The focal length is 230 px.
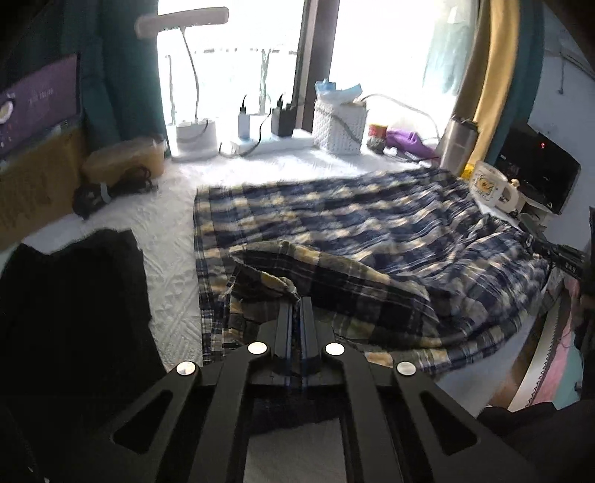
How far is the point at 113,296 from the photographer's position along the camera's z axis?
163 mm

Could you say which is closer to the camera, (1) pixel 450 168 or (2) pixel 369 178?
(2) pixel 369 178

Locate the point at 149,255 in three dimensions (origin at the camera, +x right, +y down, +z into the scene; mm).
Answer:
(-160, 9, 217)

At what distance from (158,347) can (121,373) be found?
4.2cm

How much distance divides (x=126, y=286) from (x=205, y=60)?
1.989 meters

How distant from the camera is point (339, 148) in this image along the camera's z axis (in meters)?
0.464

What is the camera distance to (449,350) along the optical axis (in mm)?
141

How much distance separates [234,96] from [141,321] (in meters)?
2.092

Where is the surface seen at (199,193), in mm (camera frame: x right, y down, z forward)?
(-133, -76, 294)

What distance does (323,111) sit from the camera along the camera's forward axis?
16.78 inches

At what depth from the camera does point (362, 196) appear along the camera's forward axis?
31.5 centimetres

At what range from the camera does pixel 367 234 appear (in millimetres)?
259

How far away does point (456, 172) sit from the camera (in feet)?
1.436

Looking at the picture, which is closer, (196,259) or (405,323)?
(405,323)

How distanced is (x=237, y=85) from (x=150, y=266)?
2.003m

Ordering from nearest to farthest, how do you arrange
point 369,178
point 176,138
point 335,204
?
point 335,204, point 369,178, point 176,138

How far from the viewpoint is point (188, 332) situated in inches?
6.58

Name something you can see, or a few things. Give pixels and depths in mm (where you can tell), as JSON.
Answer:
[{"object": "white basket", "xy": [338, 126], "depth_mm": 428}, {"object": "white textured tabletop", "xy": [167, 230], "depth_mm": 249}, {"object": "black garment", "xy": [74, 297]}]
